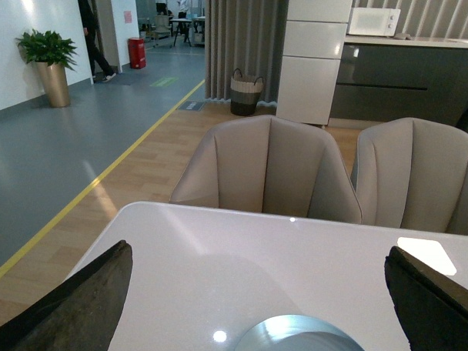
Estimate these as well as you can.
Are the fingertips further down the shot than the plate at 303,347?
no

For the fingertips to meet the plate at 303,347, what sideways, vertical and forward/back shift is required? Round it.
right 10 centimeters, down 35 centimeters, forward 19 centimeters

